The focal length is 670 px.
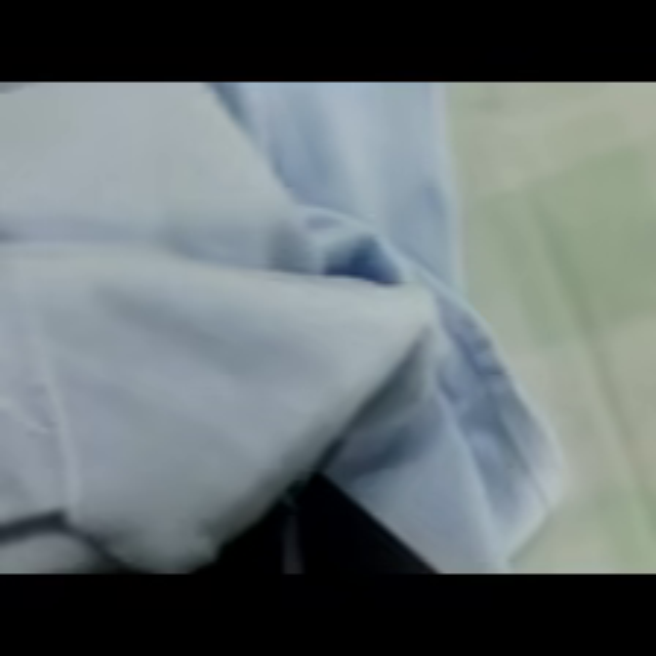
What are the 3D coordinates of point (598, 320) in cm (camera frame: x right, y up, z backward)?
(8.6, 1.2, -18.3)

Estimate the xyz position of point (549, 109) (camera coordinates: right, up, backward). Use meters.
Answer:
(0.070, 0.067, -0.178)

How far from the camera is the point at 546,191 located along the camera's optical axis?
0.593ft

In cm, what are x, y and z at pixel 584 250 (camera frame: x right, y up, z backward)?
(8.1, 3.1, -18.1)

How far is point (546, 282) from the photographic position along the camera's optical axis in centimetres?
18.4

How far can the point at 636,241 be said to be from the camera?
17.9cm

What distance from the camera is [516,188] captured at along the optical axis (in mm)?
182

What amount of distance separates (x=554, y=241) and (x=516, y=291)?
16mm

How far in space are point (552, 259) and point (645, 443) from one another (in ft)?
0.189

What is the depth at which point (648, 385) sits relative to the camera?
18.4 cm

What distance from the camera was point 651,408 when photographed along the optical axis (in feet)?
0.606

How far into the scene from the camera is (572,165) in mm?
179

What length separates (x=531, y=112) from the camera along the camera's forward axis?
0.179 m

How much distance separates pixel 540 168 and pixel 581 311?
1.59 inches

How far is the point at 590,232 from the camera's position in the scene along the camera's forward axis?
18.1cm

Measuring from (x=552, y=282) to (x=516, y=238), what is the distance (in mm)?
15

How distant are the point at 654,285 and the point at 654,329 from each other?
1.2 centimetres
